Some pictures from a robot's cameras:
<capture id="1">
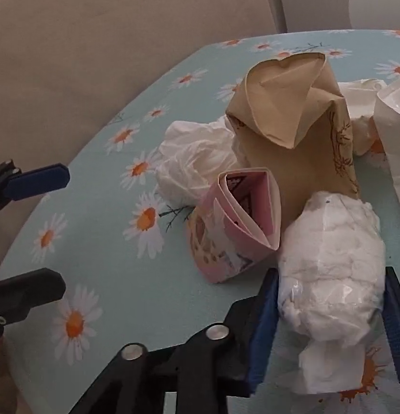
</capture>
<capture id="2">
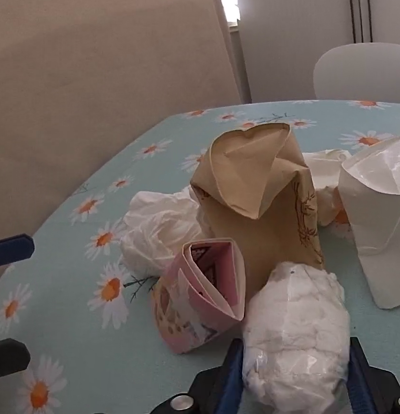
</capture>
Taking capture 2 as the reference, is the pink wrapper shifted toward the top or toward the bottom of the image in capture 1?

toward the top

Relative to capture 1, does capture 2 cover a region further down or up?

up

